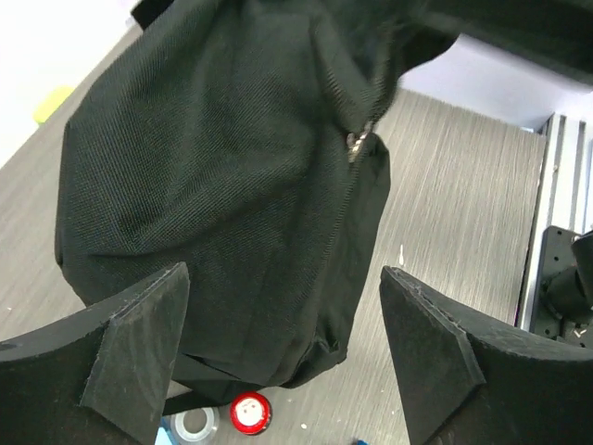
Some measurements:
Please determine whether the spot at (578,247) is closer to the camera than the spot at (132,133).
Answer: no
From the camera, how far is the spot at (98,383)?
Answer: 8 cm
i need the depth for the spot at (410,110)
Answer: 63 cm
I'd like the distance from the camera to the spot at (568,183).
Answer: 58 cm
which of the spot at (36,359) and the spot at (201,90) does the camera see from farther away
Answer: the spot at (201,90)
